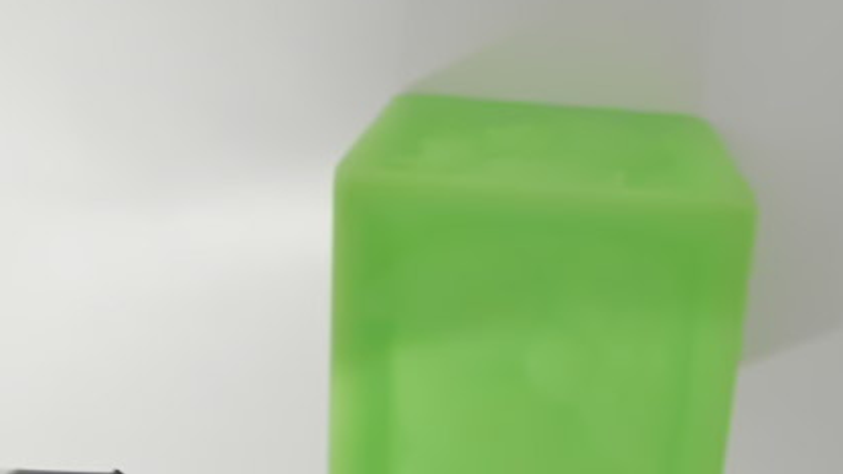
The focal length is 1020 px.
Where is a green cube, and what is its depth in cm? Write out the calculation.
Location: (544, 260)
Edge pixels: (335, 318), (740, 343)
Span in pixels = √((740 − 335)² + (343 − 318)²) = 406 px
Actual span ≈ 5.1 cm
Distance from the camera = focal length × actual span ÷ span in pixels = 1020 × 5.1 ÷ 406 = 12.8 cm
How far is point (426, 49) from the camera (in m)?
0.168
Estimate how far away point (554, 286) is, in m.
0.126
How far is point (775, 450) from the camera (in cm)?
19.0
